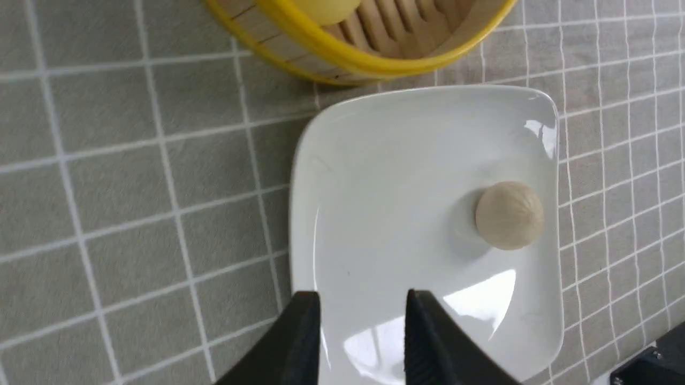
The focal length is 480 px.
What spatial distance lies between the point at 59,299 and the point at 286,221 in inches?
5.04

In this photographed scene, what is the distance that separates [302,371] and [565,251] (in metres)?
0.431

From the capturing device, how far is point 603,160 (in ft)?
1.564

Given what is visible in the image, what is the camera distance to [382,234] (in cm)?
33.4

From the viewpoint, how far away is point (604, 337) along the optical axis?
50.1cm

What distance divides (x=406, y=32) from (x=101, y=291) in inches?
8.99

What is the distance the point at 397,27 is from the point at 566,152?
0.237 meters

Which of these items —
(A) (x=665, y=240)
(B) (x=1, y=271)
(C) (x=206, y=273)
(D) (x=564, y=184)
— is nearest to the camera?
(B) (x=1, y=271)

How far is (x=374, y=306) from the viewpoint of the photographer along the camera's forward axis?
335mm

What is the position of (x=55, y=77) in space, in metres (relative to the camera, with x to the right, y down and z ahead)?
(-0.141, -0.059, 0.236)

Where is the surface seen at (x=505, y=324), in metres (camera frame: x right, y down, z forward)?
(0.134, 0.106, 0.408)

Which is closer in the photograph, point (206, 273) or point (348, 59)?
point (348, 59)

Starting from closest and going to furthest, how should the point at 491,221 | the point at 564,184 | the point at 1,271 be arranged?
the point at 1,271
the point at 491,221
the point at 564,184

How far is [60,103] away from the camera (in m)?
0.238

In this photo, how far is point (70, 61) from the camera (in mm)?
239

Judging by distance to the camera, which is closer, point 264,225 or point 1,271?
point 1,271

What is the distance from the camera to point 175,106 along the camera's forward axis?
0.265 m

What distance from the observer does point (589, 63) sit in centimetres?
45.2

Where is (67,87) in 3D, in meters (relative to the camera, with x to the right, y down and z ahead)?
(-0.137, -0.054, 0.239)

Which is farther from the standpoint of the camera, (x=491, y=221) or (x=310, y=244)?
(x=491, y=221)

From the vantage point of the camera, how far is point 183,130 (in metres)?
0.268

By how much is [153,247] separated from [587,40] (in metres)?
0.412

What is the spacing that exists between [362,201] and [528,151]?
0.530 ft
